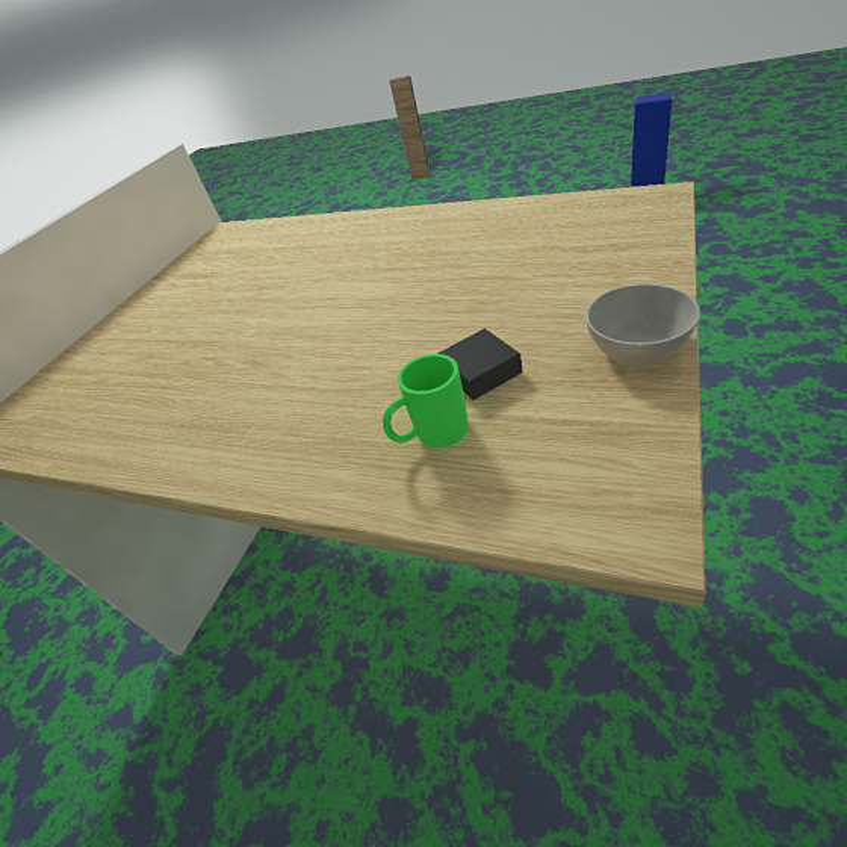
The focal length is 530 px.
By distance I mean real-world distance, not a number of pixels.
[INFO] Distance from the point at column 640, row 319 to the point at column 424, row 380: 31 cm
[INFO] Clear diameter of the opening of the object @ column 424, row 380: 6 cm
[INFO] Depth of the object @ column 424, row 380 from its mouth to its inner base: 8 cm
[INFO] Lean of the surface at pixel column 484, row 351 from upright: 90°
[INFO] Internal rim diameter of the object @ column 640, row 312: 13 cm
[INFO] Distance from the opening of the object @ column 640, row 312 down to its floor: 5 cm
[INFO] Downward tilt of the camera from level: 43°
